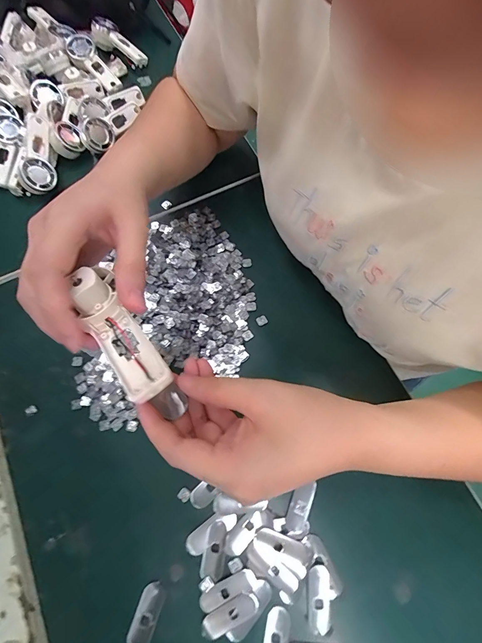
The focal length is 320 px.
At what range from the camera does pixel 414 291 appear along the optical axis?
0.747 feet

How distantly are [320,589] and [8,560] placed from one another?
0.927 ft

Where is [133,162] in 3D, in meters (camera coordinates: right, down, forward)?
(-0.082, -0.122, 0.247)

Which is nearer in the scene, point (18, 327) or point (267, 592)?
point (267, 592)

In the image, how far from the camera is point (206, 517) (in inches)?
11.89

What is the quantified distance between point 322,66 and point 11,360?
39.8cm

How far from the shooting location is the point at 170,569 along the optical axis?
29.2 cm

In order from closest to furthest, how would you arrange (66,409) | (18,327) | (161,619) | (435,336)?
(435,336)
(161,619)
(66,409)
(18,327)

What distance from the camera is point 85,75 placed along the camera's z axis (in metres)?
0.45

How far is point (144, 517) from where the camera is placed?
1.007 feet

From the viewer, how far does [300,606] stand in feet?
0.92

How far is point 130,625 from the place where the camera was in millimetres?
278

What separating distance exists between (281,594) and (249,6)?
17.88 inches

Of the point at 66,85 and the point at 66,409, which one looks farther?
the point at 66,85

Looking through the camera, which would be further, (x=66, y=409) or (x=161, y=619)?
(x=66, y=409)

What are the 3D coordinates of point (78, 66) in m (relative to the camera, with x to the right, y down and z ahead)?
(-0.229, -0.357, 0.453)

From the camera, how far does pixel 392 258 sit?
0.23 metres

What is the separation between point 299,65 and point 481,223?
16.1cm

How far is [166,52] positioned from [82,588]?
0.69m

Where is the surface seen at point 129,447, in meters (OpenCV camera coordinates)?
(-0.113, 0.127, 0.327)

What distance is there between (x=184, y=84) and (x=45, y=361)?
328 mm

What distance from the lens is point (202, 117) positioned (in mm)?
337

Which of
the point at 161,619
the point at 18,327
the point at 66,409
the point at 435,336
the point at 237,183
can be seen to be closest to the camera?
the point at 435,336
